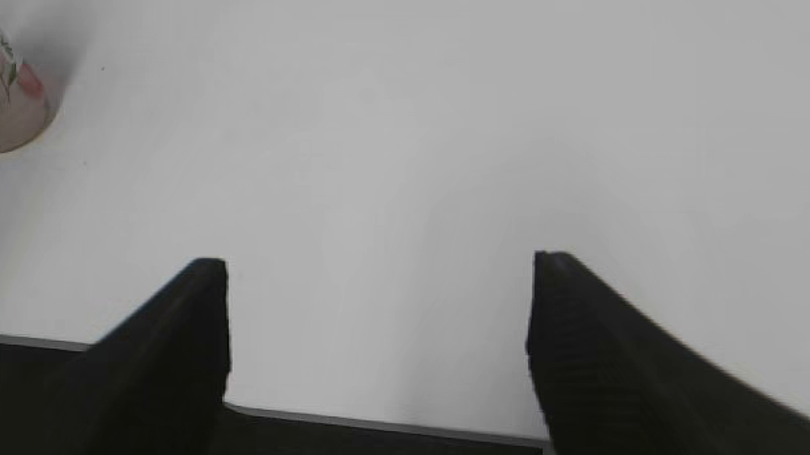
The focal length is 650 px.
Approach-axis distance from fingertips to the bottle, please.
29.1 centimetres.
Looking at the image, does the bottle sit to the right of the end effector? Reply YES or NO.
NO.
